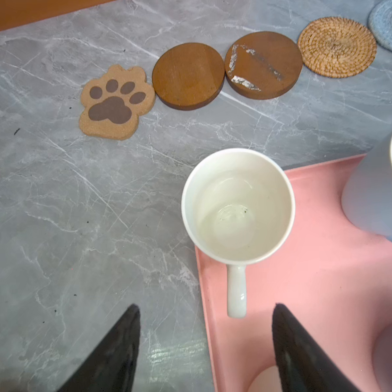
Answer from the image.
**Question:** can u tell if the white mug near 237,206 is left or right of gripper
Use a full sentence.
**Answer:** To grasp the white mug near 237,206, the jaws have to slide right.

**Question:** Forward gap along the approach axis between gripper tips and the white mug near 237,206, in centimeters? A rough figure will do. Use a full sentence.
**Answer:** Along the gripper's pointing direction, the white mug near 237,206 lies ahead of the fingertips by 16 centimeters.

